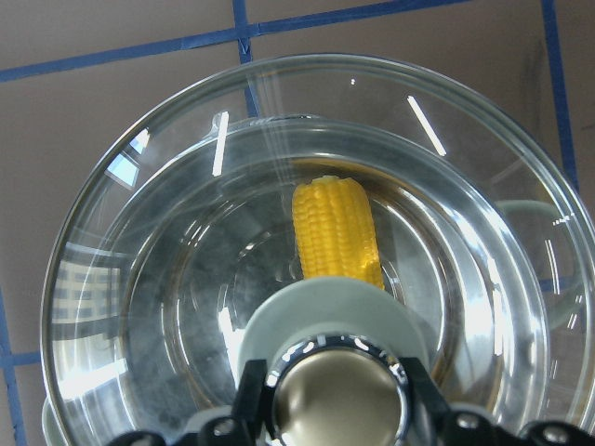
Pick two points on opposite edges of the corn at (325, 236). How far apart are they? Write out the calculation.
Real size ≈ 4.8 cm
Opposite edges: (296, 241), (374, 228)
Apparent size = sqrt((374 - 296)^2 + (241 - 228)^2) = 79 px
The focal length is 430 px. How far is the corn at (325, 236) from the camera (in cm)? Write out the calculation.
Depth = focal length * real size / apparent size = 430 * 4.8 / 79 = 26.1 cm
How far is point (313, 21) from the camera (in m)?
0.345
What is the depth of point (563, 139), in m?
0.337
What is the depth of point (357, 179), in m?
0.250
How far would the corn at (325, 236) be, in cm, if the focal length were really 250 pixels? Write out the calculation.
Depth = focal length * real size / apparent size = 250 * 4.8 / 79 = 15.2 cm
